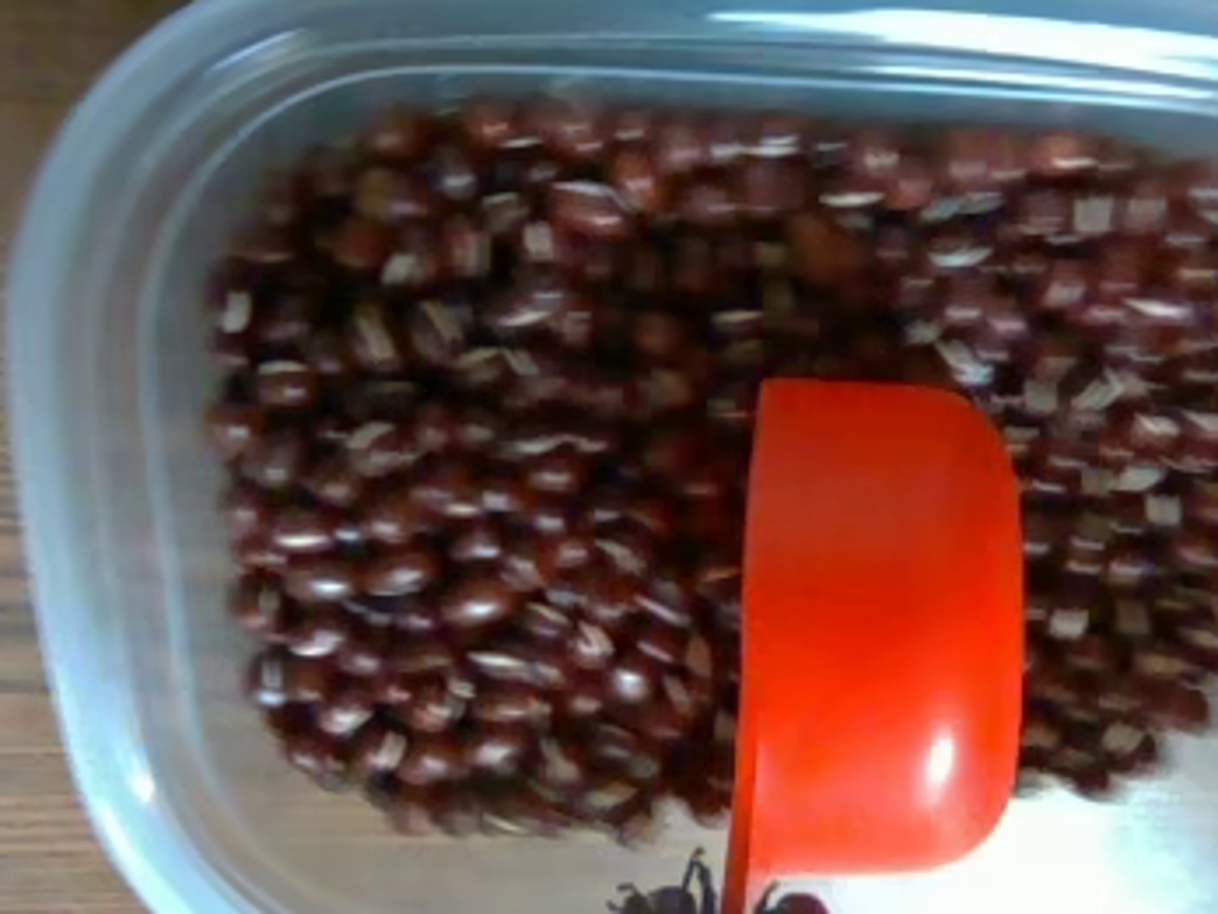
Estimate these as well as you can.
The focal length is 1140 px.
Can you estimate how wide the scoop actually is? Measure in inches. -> 1
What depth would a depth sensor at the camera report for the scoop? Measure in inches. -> 5
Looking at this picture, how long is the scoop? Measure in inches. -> 2
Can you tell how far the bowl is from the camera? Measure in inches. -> 9
